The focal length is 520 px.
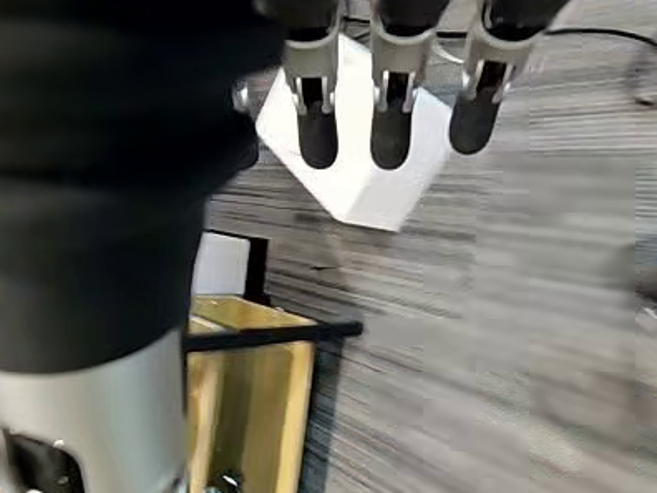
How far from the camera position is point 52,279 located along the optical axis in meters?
0.051

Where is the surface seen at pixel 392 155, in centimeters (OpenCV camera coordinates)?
(2.2, -3.1, 18.1)

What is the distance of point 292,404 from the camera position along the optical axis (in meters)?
0.816

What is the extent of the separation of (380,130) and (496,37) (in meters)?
0.055

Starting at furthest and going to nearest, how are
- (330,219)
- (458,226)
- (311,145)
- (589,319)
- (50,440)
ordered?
(330,219) → (458,226) → (589,319) → (311,145) → (50,440)

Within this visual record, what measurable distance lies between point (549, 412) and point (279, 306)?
1.619ft

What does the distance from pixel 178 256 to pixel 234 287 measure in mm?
973

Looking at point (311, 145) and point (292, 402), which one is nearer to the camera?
point (311, 145)

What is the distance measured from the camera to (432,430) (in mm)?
738

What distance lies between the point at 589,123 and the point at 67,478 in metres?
0.681

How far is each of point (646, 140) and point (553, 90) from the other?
0.406ft

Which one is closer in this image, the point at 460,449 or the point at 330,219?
the point at 460,449

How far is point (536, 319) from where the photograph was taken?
2.147ft

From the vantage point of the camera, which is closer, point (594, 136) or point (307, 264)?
point (594, 136)

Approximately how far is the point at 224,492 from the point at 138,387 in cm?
91.3

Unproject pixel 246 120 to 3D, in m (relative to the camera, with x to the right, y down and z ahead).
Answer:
(-0.011, -0.017, 0.068)

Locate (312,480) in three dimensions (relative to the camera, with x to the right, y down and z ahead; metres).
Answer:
(-0.027, 0.400, 0.878)

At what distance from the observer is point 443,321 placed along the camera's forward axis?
29.01 inches

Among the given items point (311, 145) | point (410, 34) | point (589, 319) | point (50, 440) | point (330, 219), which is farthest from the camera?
point (330, 219)

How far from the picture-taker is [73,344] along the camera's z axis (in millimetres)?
53

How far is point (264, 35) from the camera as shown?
0.202ft

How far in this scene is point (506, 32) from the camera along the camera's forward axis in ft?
0.413

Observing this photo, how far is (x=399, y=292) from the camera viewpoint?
79.2 centimetres
